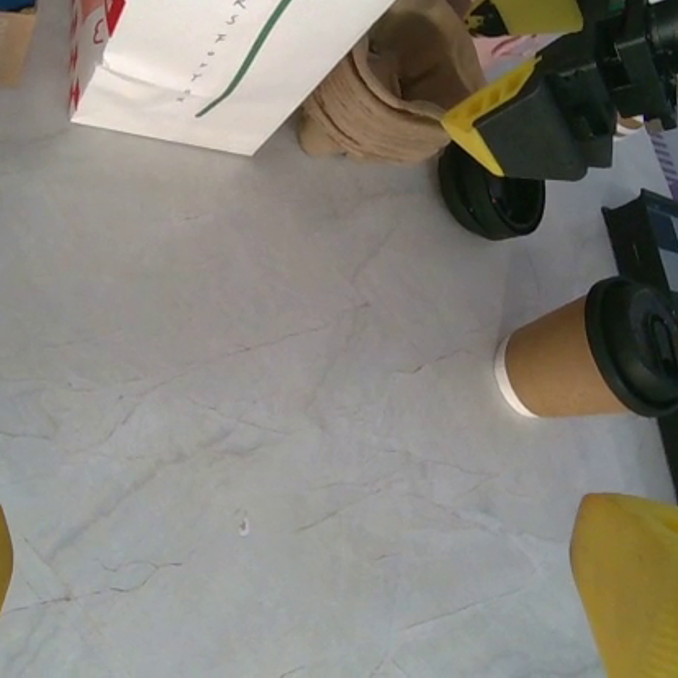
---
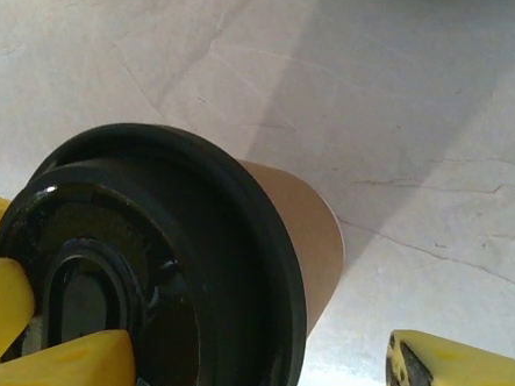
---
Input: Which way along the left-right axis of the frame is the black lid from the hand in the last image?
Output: Left
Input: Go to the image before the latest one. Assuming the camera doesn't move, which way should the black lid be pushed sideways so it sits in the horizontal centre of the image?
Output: Left
